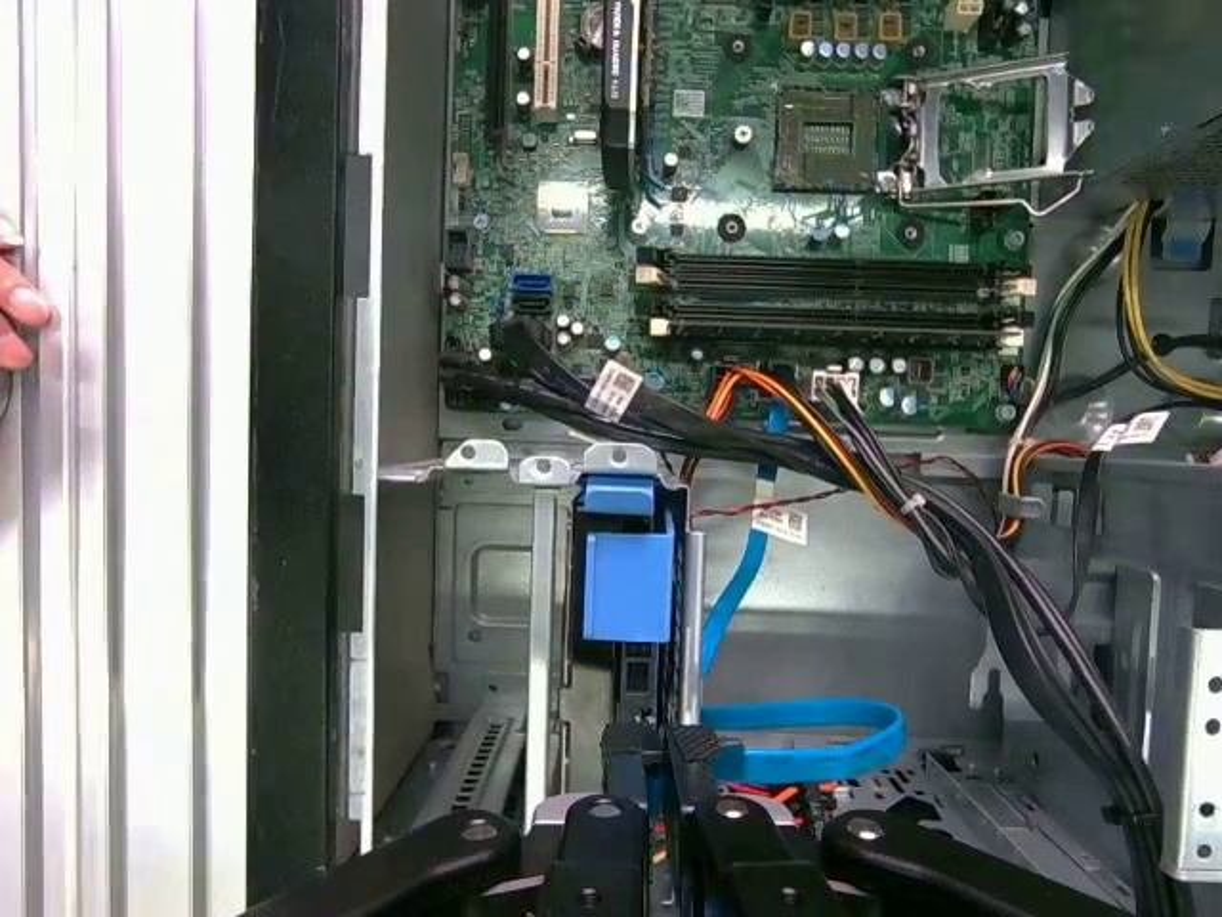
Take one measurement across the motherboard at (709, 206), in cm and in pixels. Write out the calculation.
Actual size ≈ 24.6 cm
Edges: (446, 197), (1030, 217)
Size in pixels = √((1030 - 446)² + (217 - 197)²) = 584 px
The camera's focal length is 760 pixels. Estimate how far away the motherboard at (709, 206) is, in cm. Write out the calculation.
Distance = focal length · actual size / size in pixels = 760 · 24.6 / 584 = 32.0 cm
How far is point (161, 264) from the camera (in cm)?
34.4
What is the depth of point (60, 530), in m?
0.350
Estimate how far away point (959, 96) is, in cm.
31.3
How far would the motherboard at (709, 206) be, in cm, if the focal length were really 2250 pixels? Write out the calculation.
Distance = focal length · actual size / size in pixels = 2250 · 24.6 / 584 = 94.8 cm
